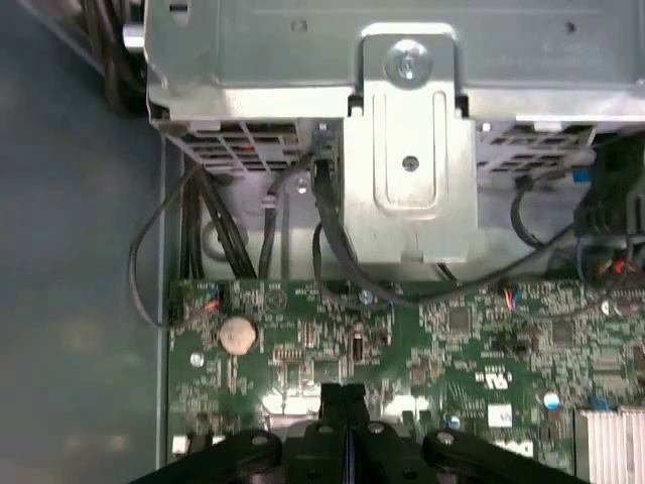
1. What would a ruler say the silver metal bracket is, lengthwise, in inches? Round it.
3
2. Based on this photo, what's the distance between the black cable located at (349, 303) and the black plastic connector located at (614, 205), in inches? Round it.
5
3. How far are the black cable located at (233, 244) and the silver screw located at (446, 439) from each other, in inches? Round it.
6
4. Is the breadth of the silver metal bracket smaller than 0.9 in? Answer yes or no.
no
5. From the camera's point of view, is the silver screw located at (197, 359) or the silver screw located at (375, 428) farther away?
silver screw located at (197, 359)
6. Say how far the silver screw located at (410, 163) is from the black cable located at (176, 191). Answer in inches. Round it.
5
